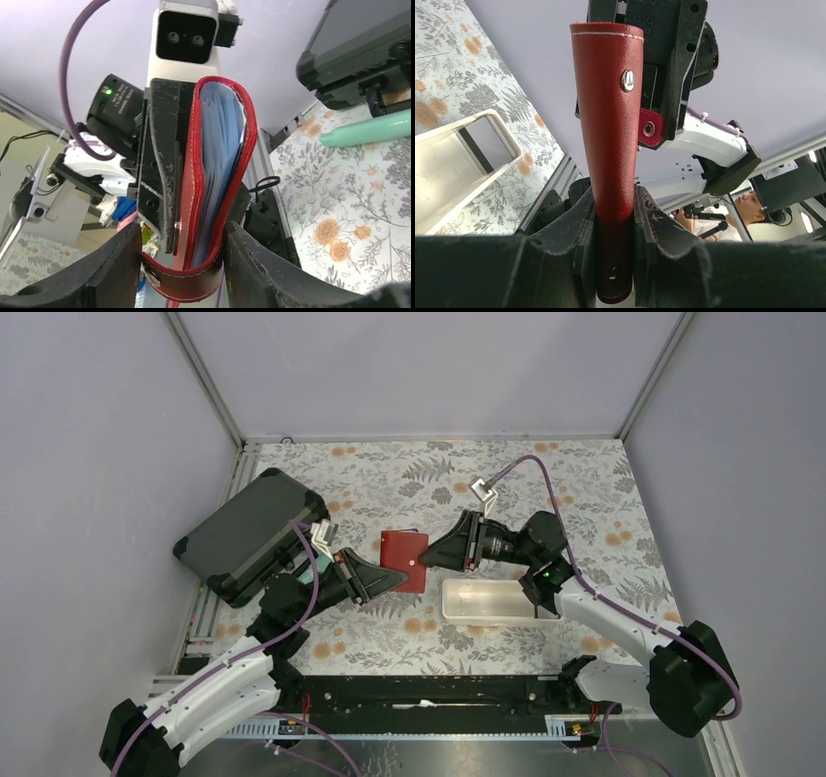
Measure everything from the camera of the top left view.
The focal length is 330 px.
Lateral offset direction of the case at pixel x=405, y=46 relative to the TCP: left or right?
right
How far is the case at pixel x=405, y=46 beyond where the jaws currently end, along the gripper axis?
313 mm
